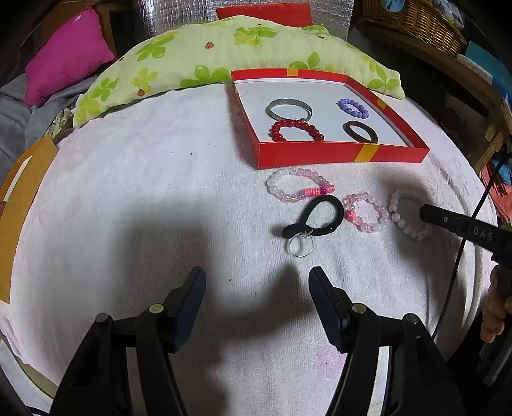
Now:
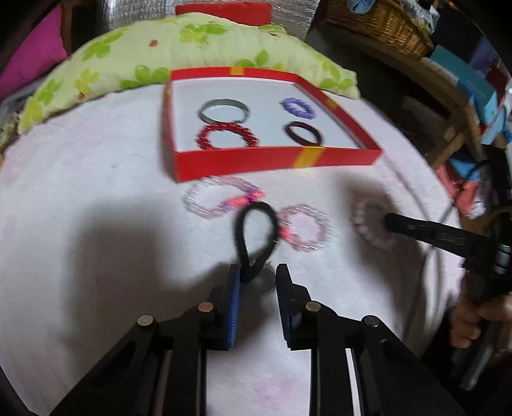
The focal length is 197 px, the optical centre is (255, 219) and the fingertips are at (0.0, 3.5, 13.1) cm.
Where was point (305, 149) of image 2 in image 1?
[363, 145]
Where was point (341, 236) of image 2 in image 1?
[395, 221]
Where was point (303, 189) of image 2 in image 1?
[363, 180]
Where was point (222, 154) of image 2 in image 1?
[296, 146]
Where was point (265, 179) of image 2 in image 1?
[332, 170]
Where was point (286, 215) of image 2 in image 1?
[351, 201]
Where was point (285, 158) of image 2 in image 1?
[347, 152]
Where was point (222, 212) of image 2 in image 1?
[298, 198]
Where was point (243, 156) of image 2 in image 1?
[313, 150]
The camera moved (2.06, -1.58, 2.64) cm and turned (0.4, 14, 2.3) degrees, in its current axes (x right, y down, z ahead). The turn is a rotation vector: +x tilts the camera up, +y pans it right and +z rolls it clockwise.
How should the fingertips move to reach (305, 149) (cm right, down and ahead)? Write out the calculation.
In image 1: (363, 145)
Lens distortion: too large to triangulate
Depth: about 17.1 cm
Right of the camera: about 4.7 cm
Down from the camera: about -6.6 cm
From the fingertips = (right, down, depth) - fingertips = (4.7, -6.6, 17.1) - (0.0, 3.5, 13.1) = (4.7, -10.1, 4.0) cm
Between the fingers? no
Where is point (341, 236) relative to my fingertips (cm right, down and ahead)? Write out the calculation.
In image 1: (395, 221)
Lens distortion: too large to triangulate
Depth: about 16.3 cm
Right of the camera: about 7.7 cm
Down from the camera: about 1.5 cm
From the fingertips = (right, down, depth) - fingertips = (7.7, 1.5, 16.3) - (0.0, 3.5, 13.1) = (7.7, -2.0, 3.2) cm
Between the fingers? no
